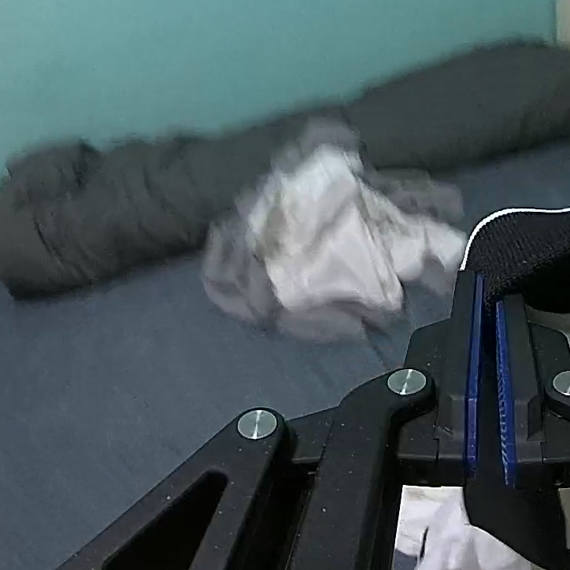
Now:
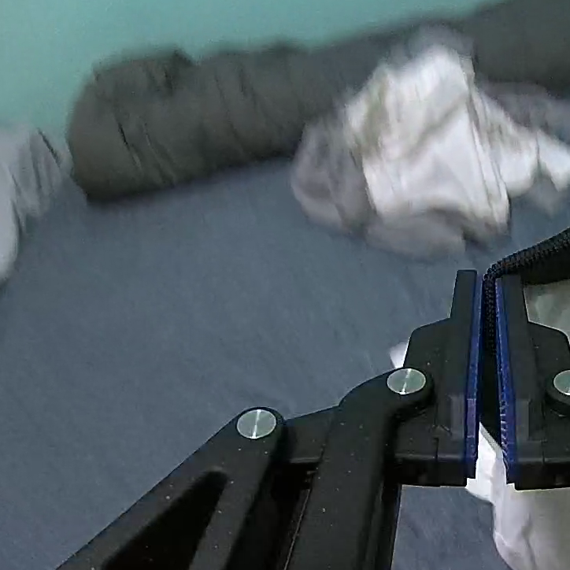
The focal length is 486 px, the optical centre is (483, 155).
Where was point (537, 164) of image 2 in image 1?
[426, 249]
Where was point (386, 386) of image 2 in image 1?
on the gripper
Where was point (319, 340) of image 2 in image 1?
hidden
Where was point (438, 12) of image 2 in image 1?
[326, 97]
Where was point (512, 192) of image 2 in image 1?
[404, 279]
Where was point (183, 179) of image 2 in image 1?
[101, 275]
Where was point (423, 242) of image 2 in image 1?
[328, 332]
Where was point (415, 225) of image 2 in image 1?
[319, 316]
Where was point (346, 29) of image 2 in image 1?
[240, 118]
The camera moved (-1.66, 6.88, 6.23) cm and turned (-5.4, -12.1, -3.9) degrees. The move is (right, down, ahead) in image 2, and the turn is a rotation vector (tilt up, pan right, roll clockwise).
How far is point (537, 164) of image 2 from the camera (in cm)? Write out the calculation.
In image 1: (426, 249)
Lens distortion: small
Corrected for the turn = (426, 249) rotated by (5.4, 12.1, 3.9) degrees = (524, 201)
Parallax in y = 201 − 164 = 37 px
Pixels from centre = 201 − 155 = 46 px
Depth = (focal length × move down − pixels from centre × move ahead) ÷ parallax = (486 × 6.88 − 46 × 6.23) ÷ 37 = (3343.68 − 286.58) ÷ 37 = 3057.1 ÷ 37 = 82.6 cm
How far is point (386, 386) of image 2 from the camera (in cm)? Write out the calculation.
In image 1: it moves with the camera, so can't triangulate
Estimated depth ≈ 7.6 cm
